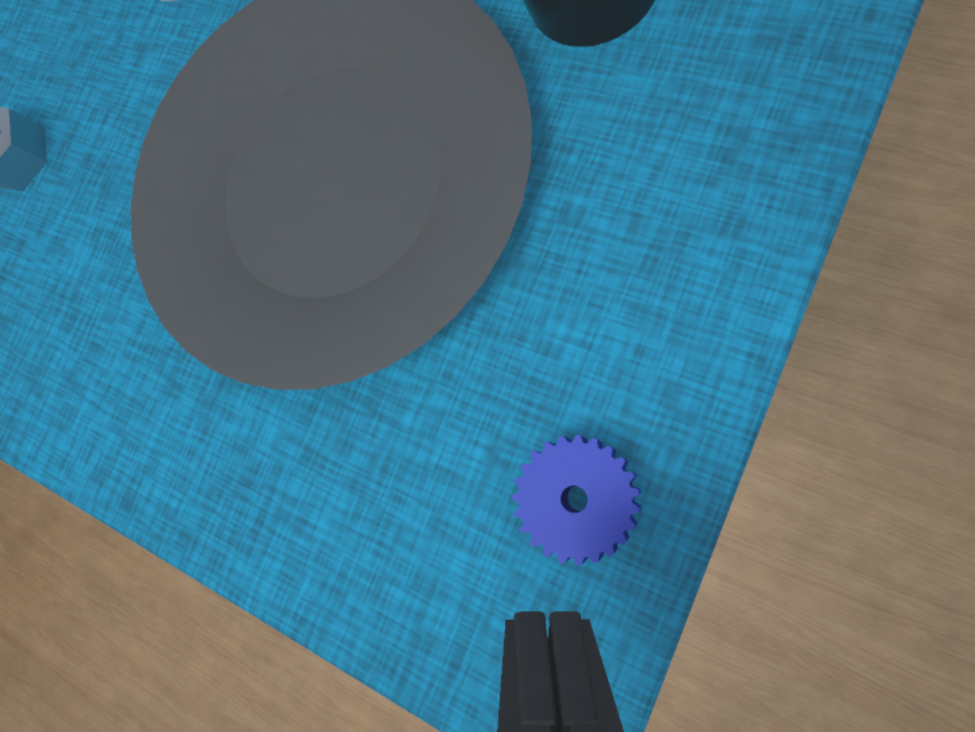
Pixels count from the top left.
**Question:** Estimate the left/right move needed to align the gripper with the plate at (329,185). Report lengths in millimeters. A rough figure will do. Spell it out.
**Answer:** Seventy-two millimetres left.

**Question:** L/R offset to the nut at (19,149) from the tips, in millimeters? A rough figure will do. Spell it out.
**Answer:** Two hundred nineteen millimetres left.

**Question:** Where does pixel (913,3) sit laterally compared with the fingertips, in millimeters? A rough figure will do. Spell it out.
**Answer:** One hundred twenty-one millimetres right.

**Question:** What is pixel (115,50)'s position relative to the fingertips, in the tool frame, in millimeters? A rough figure will do. Spell it out.
**Answer:** One hundred eighty-three millimetres left, one hundred six millimetres up, two hundred thirty-five millimetres forward.

